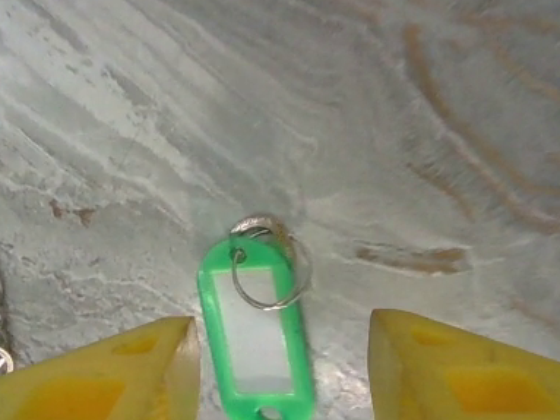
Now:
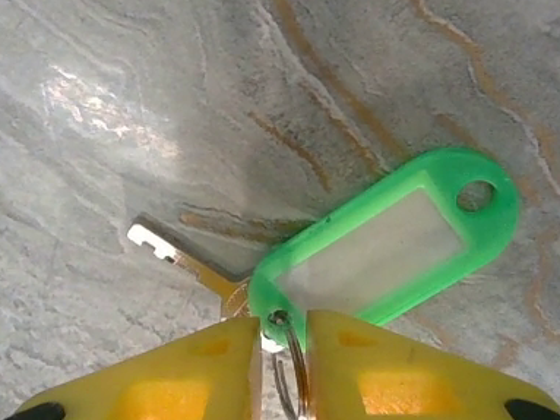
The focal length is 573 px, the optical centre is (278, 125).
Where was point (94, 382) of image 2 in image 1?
on the gripper
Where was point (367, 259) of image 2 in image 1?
[511, 278]
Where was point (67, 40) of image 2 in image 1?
[278, 121]
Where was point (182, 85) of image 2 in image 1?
[358, 147]
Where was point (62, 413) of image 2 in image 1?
on the gripper
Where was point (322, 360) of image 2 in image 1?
on the gripper
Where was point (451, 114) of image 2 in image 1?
[558, 152]
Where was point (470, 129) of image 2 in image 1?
out of view
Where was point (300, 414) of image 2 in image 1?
out of view
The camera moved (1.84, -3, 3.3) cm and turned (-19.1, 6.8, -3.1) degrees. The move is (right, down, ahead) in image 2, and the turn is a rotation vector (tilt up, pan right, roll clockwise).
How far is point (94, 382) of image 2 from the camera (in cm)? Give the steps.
Same point in image 1: it moves with the camera, so can't triangulate
Depth ≈ 6.9 cm
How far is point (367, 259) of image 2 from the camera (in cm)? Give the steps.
Same point in image 1: (511, 278)
Lens distortion: small
Corrected for the turn = (511, 278) rotated by (19.1, -6.8, 3.1) degrees = (425, 91)
Disparity in y = 91 - 259 = -168 px
Pixels from centre = 91 - 125 = -34 px
Depth = (focal length * move down - pixels from centre * move ahead) / disparity = (573 * (-3) - (-34) * 3.3) / (-168) = (-1719 - (-112.2)) / (-168) = -1606.8 / (-168) = 9.6 cm
